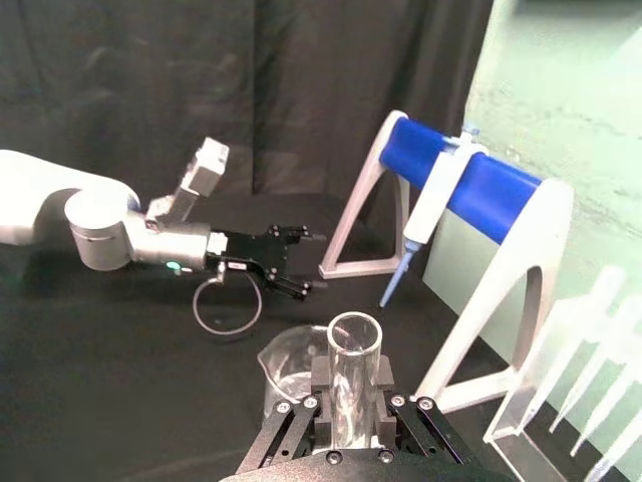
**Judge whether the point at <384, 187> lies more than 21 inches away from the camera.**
yes

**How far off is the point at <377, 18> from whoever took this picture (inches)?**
about 31.4 inches

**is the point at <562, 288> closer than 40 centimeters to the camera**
no

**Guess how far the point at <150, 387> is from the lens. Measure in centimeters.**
about 42.5 centimeters

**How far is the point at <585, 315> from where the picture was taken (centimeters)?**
about 32.5 centimeters

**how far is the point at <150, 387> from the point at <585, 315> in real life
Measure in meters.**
about 0.426 meters

